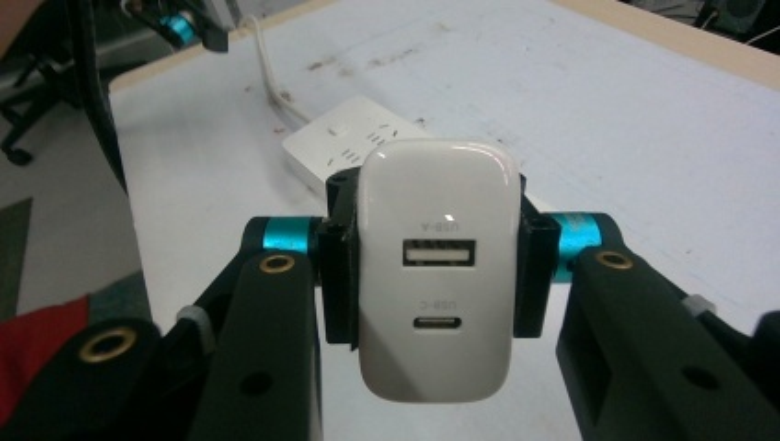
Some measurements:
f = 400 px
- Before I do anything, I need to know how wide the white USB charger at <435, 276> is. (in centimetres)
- The white USB charger at <435, 276>: about 3.5 centimetres.
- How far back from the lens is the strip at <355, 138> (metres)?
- 0.317 metres, roughly.
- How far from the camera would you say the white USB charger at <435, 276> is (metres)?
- I'd say 0.090 metres.
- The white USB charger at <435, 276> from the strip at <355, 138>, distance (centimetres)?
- The distance is about 24.3 centimetres.
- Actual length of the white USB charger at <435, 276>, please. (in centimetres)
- I'd put the white USB charger at <435, 276> at 6.1 centimetres.
